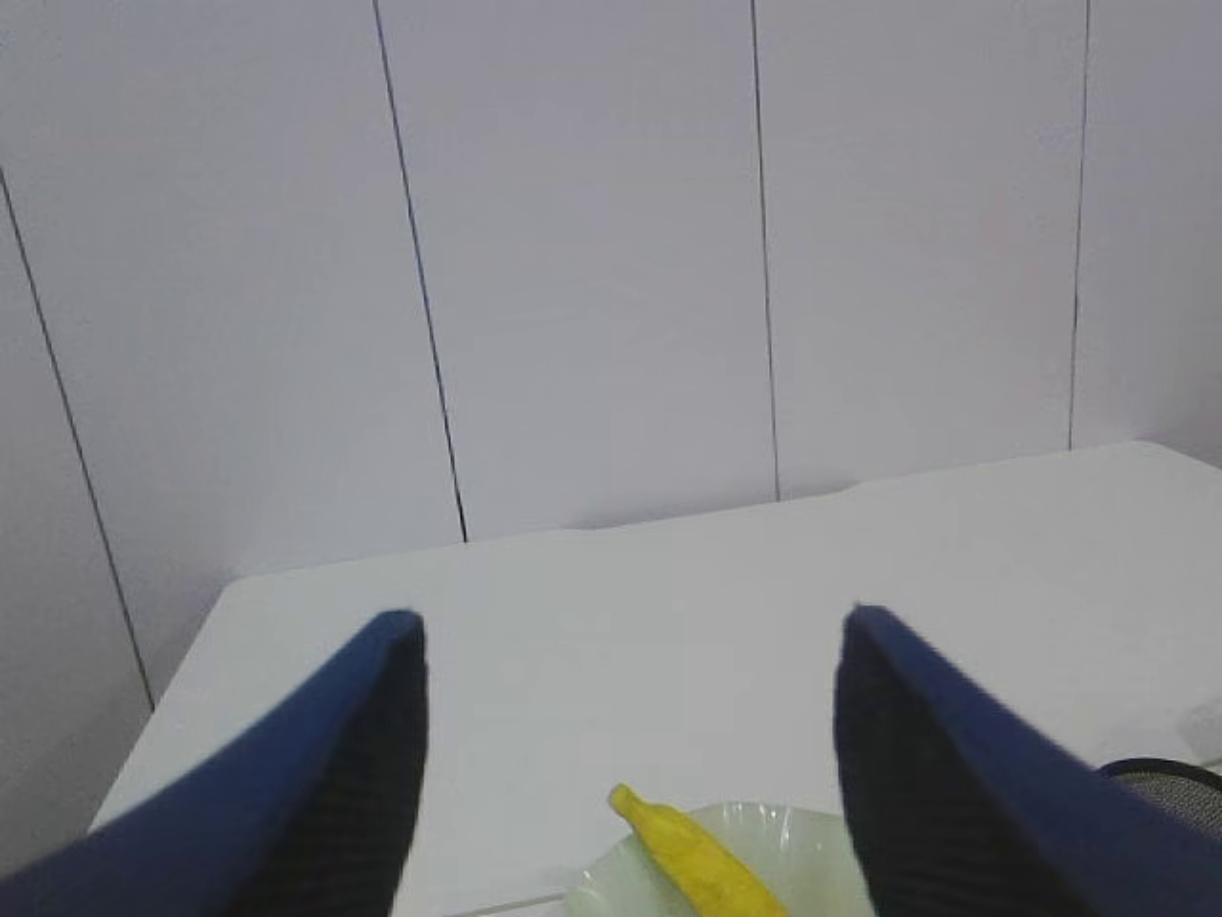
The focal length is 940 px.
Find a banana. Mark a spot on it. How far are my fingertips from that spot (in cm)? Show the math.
Where the fingertips would meet: at (630, 674), depth ~ 12.0 cm
Banana: at (699, 851), depth ~ 53.8 cm
Ahead = object depth - fingertip depth = 53.8 - 12.0 = 41.8 cm
Right of the fingertips ~ 4.7 cm
Down from the fingertips ~ 21.0 cm
Total distance = sqrt(ahead**2 + right**2 + down**2) = sqrt(41.8**2 + 4.7**2 + 21.0**2) = 47.0 cm
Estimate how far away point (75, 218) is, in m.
0.97
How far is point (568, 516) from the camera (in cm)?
114.8
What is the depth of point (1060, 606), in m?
0.86
